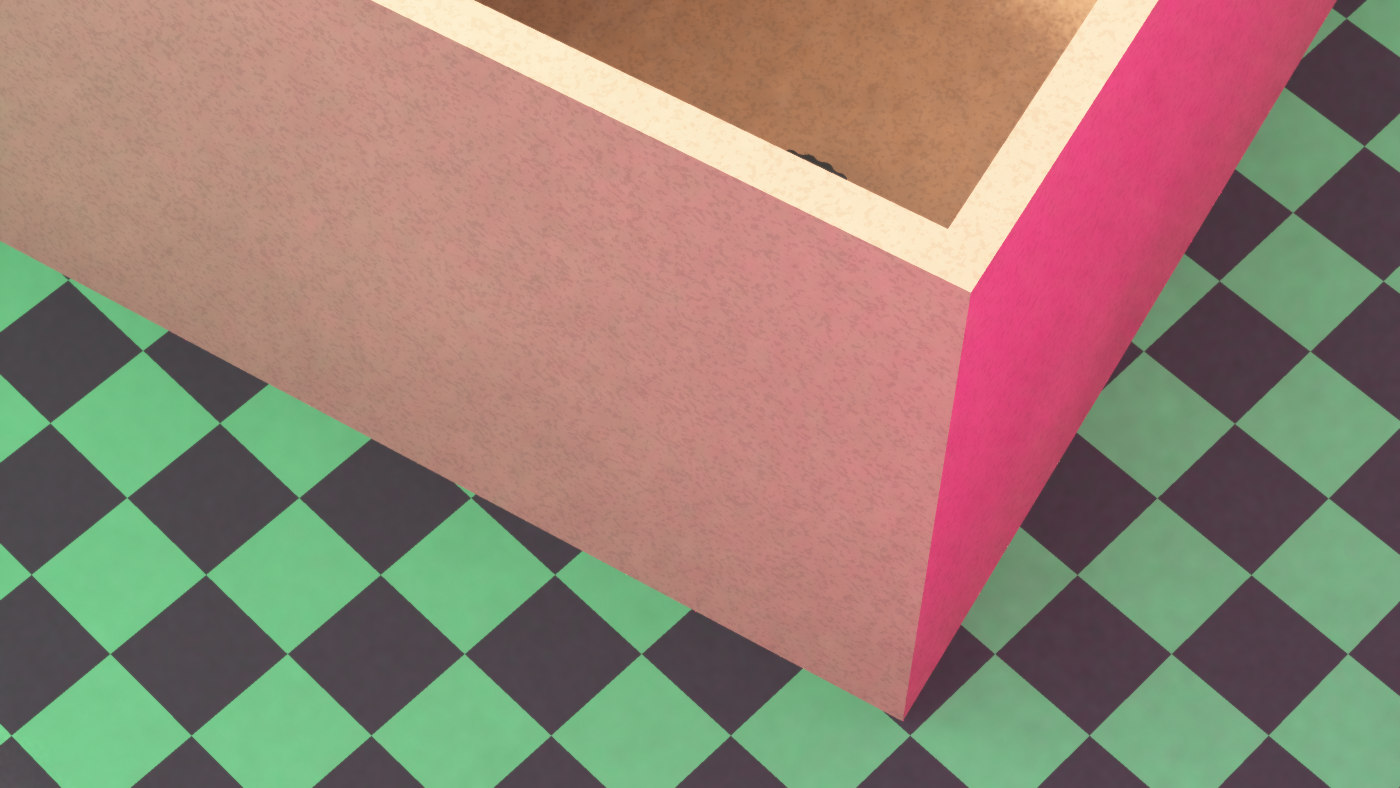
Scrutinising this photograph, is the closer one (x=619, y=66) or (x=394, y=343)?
(x=394, y=343)

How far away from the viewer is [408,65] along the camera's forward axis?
51.8 cm

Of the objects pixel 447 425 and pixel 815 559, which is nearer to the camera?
pixel 815 559

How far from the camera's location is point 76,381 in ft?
2.183

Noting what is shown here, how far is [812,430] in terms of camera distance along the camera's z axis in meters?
0.544

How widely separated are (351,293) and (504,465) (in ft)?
0.176

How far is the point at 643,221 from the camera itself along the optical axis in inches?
20.34

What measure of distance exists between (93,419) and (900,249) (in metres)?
0.247

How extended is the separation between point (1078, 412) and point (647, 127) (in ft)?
0.612

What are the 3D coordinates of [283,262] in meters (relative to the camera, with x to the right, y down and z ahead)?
(-0.086, -0.027, 0.610)

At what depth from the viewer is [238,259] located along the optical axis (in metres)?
0.621

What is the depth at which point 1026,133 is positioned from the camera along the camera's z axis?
494 millimetres

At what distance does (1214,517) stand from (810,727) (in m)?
0.103

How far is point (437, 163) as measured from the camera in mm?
540

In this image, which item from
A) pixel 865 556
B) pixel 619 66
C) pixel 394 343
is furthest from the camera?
pixel 619 66

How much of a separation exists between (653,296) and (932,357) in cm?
6.1

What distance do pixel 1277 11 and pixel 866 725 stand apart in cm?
17.8

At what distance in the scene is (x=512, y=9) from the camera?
715 millimetres

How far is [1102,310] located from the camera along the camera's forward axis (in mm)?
612

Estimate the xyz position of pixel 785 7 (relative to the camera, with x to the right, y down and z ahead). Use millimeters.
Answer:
(21, -94, 716)

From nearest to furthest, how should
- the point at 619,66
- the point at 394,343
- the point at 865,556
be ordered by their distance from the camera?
1. the point at 865,556
2. the point at 394,343
3. the point at 619,66

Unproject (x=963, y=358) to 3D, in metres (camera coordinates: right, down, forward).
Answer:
(0.044, -0.006, 0.498)
